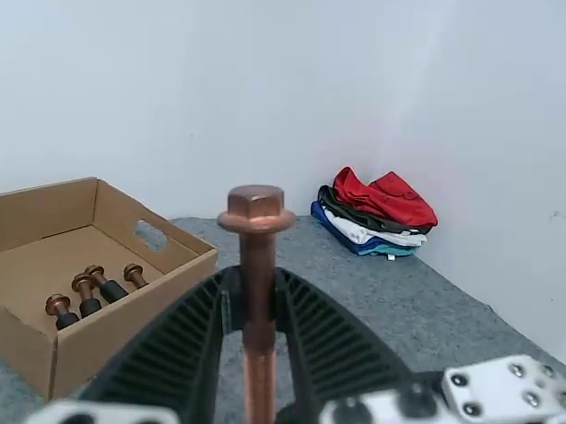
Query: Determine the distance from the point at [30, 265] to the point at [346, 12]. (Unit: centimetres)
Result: 54.1 centimetres.
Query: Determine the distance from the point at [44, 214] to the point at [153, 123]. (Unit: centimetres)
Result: 16.8 centimetres.
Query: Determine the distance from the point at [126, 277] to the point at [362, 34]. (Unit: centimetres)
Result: 51.2 centimetres.
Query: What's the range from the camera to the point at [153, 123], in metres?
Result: 0.532 metres.
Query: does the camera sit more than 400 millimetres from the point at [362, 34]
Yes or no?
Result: Yes.
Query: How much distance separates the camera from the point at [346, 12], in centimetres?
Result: 62.8 centimetres.
